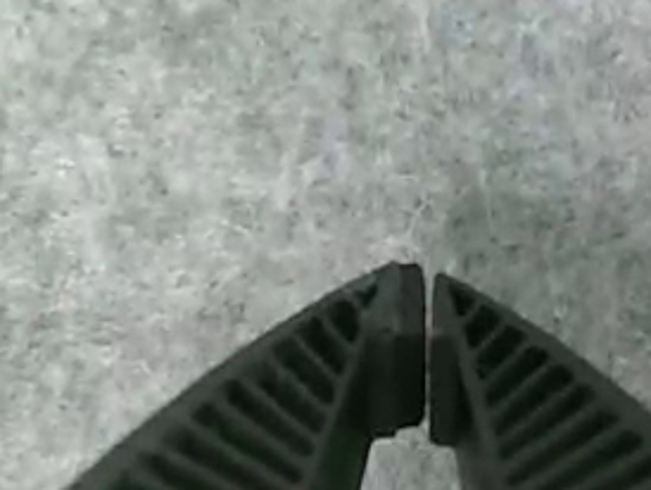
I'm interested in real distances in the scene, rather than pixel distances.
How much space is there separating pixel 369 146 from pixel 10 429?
0.192 feet

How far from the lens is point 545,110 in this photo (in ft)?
0.447

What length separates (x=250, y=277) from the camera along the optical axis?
5.67 inches

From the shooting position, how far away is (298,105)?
143mm

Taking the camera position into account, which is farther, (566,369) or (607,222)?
(607,222)

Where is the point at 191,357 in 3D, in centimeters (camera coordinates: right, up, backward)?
(-1.7, -1.4, -14.6)

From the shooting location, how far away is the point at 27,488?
0.494 feet

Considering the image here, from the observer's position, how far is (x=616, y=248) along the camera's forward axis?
13.5cm

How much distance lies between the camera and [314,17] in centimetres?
14.2

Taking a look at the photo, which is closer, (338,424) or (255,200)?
(338,424)

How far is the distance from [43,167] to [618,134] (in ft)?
0.249

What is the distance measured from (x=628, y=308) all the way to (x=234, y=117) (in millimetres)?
57

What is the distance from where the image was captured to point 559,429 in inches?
3.97

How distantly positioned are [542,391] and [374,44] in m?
0.054

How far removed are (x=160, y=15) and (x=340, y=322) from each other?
0.169 ft

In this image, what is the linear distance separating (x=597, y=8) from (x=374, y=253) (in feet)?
0.142

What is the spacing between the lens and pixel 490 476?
9.7 centimetres

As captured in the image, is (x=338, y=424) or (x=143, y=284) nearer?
(x=338, y=424)

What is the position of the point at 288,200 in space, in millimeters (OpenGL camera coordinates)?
(-5, 6, -143)

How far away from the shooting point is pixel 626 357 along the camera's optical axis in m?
0.135

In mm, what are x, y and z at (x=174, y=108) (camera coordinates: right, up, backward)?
(-20, 18, -146)
